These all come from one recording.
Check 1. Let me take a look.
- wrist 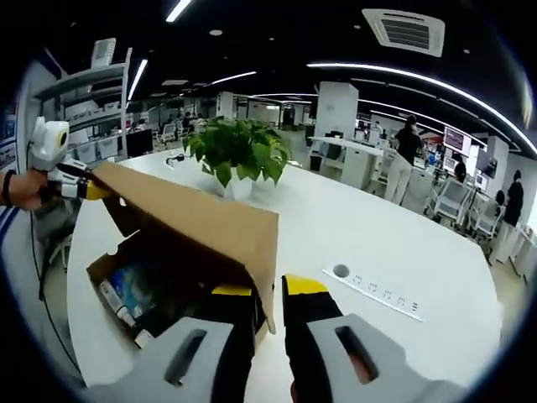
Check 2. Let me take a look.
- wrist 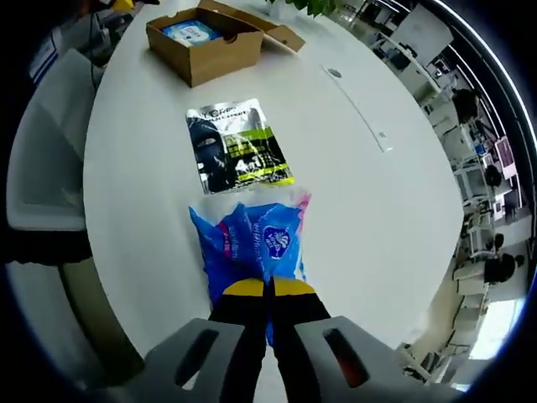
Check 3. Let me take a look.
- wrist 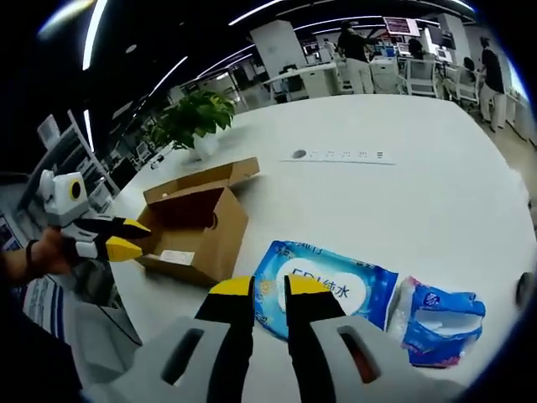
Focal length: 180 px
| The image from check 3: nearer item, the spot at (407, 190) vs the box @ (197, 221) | The spot at (407, 190). |
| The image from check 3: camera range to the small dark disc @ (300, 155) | 0.46 meters. |
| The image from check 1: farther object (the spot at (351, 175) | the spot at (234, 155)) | The spot at (351, 175). |
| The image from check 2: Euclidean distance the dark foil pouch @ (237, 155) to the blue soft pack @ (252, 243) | 0.16 meters. |
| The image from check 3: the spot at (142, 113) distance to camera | 4.38 meters. |
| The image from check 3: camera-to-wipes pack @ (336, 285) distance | 0.18 meters. |
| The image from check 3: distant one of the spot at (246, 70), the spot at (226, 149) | The spot at (246, 70). |
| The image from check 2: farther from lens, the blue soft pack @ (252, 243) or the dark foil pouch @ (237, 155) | The dark foil pouch. |
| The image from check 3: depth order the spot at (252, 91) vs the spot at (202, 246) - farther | The spot at (252, 91). |
